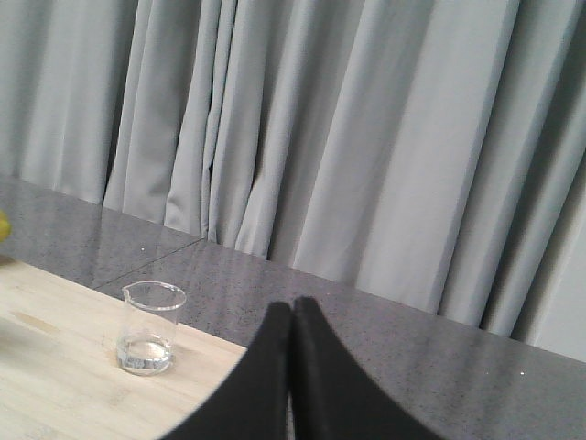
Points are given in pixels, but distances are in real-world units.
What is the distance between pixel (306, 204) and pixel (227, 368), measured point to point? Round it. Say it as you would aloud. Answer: forty-one centimetres
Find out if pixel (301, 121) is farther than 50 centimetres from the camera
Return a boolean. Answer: true
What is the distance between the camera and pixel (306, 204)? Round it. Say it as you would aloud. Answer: seventy-seven centimetres
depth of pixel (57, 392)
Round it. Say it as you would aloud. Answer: thirty-two centimetres
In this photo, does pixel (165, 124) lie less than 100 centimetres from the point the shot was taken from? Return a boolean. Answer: true
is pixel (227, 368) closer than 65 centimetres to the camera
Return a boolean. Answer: true
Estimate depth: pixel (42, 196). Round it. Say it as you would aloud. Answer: eighty centimetres
